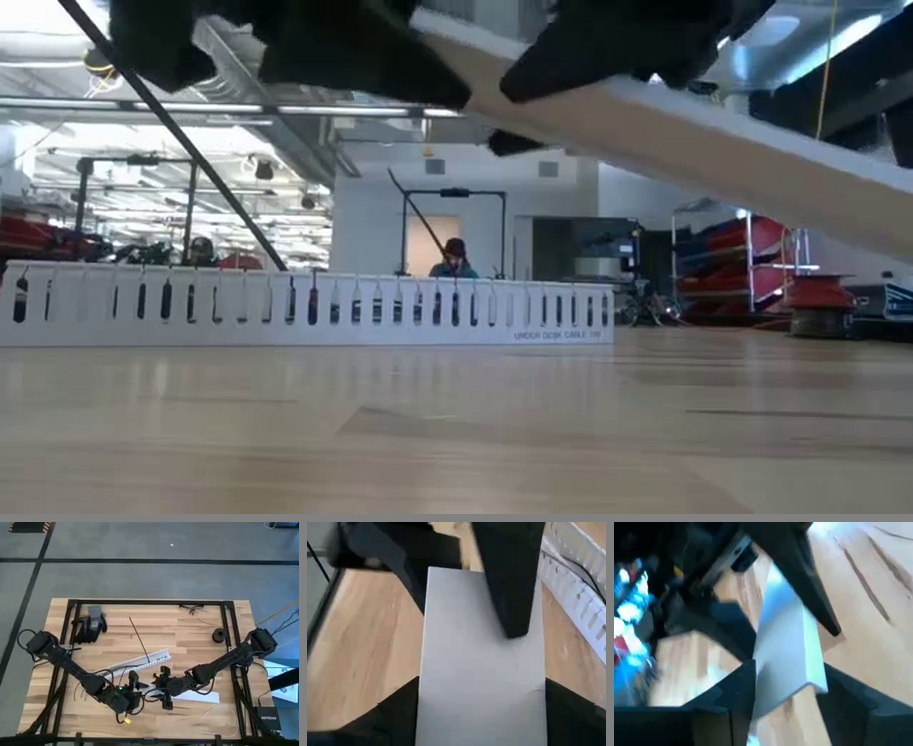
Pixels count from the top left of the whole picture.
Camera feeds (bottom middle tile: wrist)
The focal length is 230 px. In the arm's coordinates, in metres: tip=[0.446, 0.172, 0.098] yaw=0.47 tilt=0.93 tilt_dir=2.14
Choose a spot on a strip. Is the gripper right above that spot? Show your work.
Strip: pixel (479, 670)
Going straight down, the gripper lands at: (484, 688)
Gap right in the picture ≈ -0.001 m
Gap up in the picture ≈ -0.002 m
Picture right, in the arm's axes = (cos(yaw), sin(yaw)) = (cos(0.47), sin(0.47)) = (0.892, 0.453)
Picture up, in the arm's axes = (-sin(yaw), cos(yaw)) = (-0.453, 0.892)
Move = gap right × picture right + gap up × picture up = -0.001 × (0.892, 0.453) + (-0.002) × (-0.453, 0.892) = (0.000, -0.002) m
Goal = tip + move = (0.446, 0.172) + (0.000, -0.002) = (0.446, 0.170) m
Distance to move = √(0.000² + (-0.002)²) = 0.002 m
Lined up (within 0.02 m)? 0.002 < 0.02, so yes
